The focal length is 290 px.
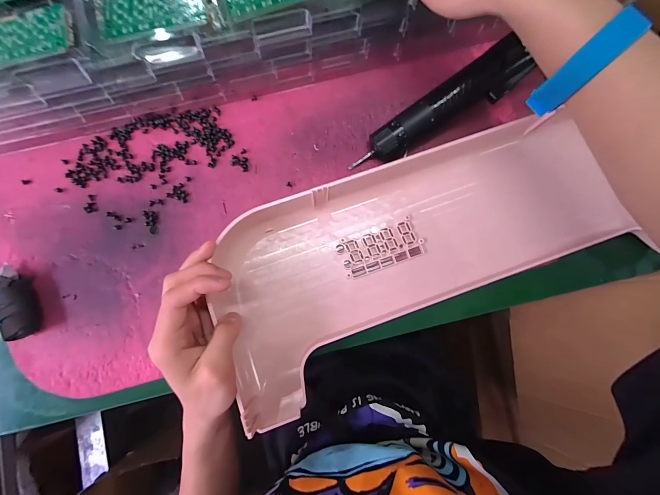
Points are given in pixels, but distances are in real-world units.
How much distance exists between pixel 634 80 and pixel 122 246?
1.416 ft

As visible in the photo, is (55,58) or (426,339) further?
(426,339)

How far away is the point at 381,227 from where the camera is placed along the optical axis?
0.305 metres

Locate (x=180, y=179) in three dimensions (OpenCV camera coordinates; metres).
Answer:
(-0.158, -0.073, 0.311)

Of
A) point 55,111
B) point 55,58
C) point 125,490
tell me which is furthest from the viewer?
point 125,490

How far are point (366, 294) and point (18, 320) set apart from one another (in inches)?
12.91

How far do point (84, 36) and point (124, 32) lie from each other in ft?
0.113

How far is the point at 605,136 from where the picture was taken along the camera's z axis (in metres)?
0.206

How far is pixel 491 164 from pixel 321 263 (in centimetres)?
21.7

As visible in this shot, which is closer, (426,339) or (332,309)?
(332,309)

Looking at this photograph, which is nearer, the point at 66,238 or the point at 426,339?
the point at 66,238

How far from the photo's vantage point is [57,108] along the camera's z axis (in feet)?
0.915

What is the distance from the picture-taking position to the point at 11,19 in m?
0.260

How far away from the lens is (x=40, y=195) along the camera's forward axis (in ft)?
0.989

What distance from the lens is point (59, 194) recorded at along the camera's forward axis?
30.2 cm

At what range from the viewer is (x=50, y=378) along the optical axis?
11.06 inches

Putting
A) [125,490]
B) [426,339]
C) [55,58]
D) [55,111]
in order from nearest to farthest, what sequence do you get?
[55,58] → [55,111] → [426,339] → [125,490]

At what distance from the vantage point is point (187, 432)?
257 mm

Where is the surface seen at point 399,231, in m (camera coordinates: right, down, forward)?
(0.073, -0.016, 0.306)

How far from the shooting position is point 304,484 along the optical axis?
1.007ft

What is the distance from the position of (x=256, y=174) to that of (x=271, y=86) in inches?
4.04

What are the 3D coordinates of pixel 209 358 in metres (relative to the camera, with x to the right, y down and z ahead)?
(-0.093, 0.086, 0.225)

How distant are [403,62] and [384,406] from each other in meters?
0.430
